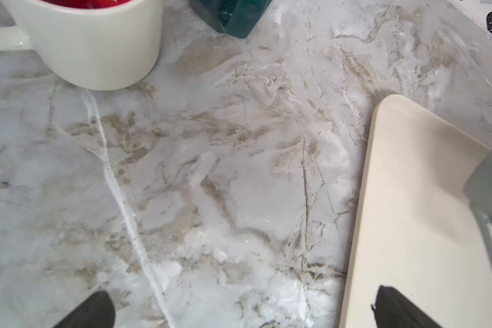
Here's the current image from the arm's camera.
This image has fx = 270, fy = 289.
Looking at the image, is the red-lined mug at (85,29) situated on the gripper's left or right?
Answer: left
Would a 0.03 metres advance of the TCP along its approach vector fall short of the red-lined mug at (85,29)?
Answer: yes
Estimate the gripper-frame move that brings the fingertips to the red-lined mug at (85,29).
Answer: 0.078 metres left, 0.080 metres up, 0.077 metres forward
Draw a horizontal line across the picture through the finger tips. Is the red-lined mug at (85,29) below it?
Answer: no
